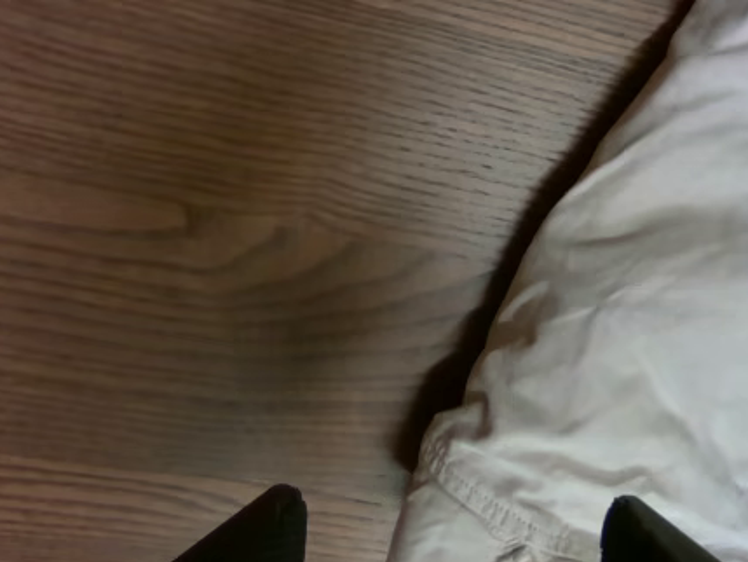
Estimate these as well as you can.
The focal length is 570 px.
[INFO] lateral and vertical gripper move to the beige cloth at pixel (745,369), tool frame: 4.6 inches to the right, then 1.9 inches down.
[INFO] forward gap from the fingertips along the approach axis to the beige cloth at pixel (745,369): 4.9 inches.
